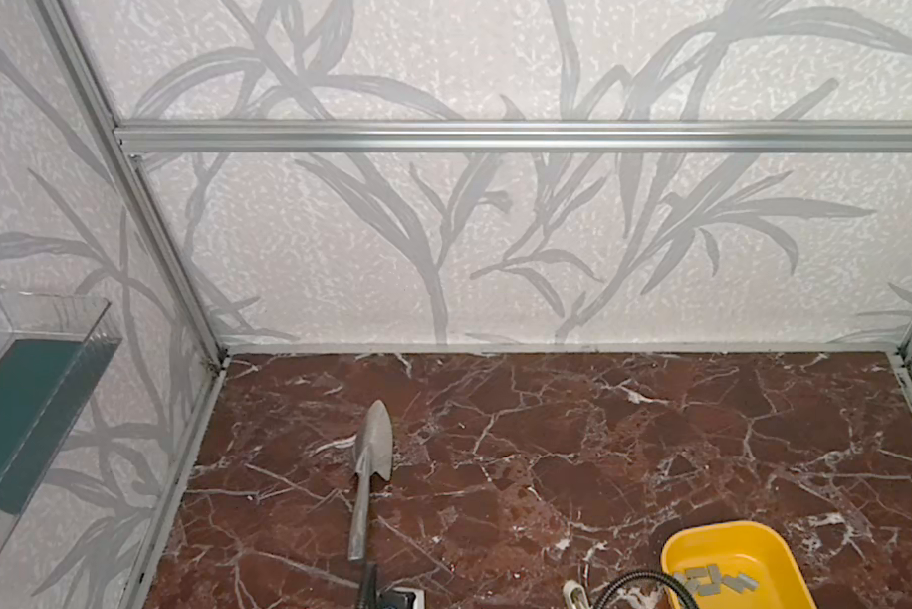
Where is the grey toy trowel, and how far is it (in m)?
(375, 459), 1.072 m
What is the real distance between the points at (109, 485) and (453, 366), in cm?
52.8
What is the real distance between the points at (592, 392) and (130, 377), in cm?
68.6
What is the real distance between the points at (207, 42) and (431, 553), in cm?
69.7
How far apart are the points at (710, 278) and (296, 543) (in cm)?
75.0
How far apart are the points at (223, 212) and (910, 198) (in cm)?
100.4
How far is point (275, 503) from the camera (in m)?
1.05
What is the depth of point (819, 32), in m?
0.89
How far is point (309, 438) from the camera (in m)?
1.12
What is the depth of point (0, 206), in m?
0.79
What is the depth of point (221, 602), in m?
0.95
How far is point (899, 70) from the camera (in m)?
0.93
